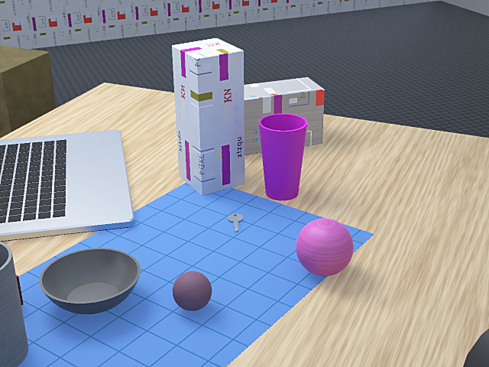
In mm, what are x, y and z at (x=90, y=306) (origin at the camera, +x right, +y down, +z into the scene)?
(-159, 127, 759)

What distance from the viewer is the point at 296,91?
115.5cm

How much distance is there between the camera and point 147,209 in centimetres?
100.8

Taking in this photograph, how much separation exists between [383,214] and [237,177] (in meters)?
0.22

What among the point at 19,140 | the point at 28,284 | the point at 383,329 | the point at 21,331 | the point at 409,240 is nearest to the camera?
the point at 21,331

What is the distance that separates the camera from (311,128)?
1.19 meters

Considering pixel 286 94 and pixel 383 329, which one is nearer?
pixel 383 329

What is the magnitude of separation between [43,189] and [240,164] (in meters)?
0.28

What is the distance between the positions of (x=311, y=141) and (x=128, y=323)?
0.52 metres

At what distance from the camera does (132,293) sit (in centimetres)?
83.0

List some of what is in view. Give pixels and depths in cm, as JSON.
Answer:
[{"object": "cup", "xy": [282, 154], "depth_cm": 98.8}, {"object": "laptop", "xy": [63, 185], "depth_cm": 104.9}]

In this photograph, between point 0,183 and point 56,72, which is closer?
point 0,183

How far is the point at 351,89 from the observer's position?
3.31 meters

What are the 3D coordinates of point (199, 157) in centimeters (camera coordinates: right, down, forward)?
(-6.3, -3.6, 102.0)

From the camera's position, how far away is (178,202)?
1023 mm

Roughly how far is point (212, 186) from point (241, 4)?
3.44 metres

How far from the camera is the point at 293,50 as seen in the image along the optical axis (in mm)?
3871

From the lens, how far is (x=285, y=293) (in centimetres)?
82.6
